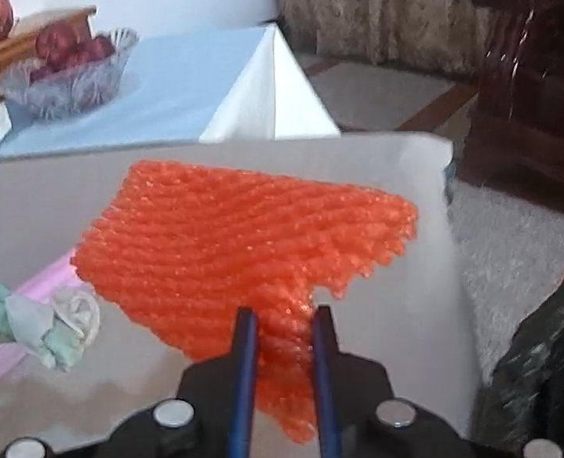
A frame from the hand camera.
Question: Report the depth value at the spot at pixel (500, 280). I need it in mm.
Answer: 986 mm.

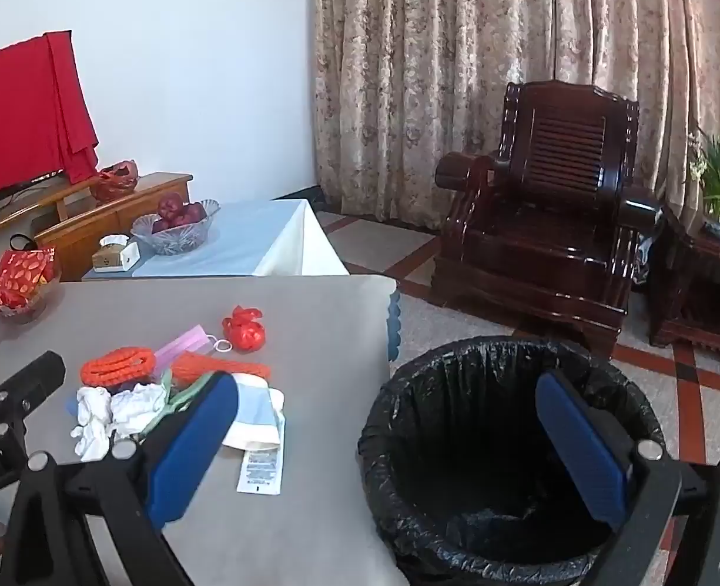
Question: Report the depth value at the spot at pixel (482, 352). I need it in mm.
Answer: 458 mm.

